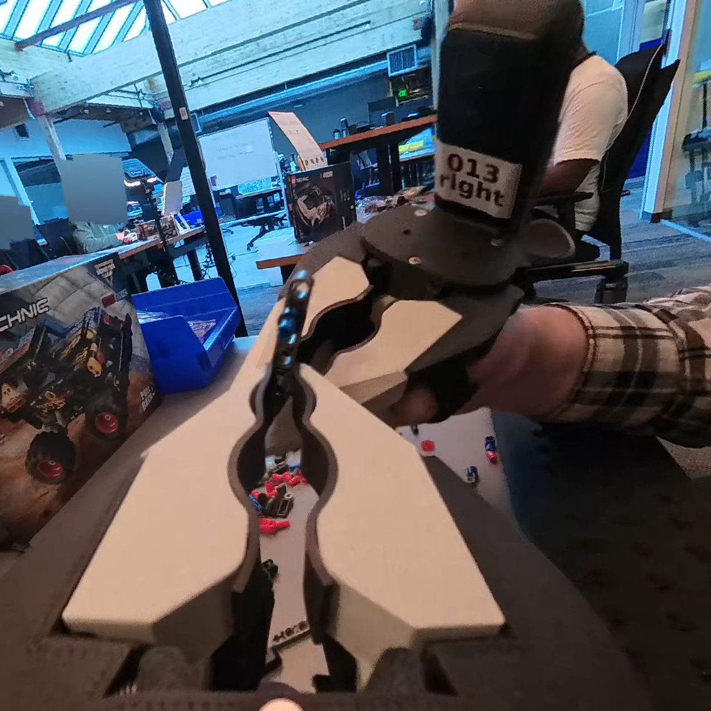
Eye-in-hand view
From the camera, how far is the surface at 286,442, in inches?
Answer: 5.9
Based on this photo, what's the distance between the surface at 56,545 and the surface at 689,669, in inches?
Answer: 9.4
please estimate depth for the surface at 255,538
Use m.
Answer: 0.071
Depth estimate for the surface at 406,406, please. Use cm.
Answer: 18.6
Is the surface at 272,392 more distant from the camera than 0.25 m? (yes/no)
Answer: no
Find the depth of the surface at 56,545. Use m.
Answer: 0.064
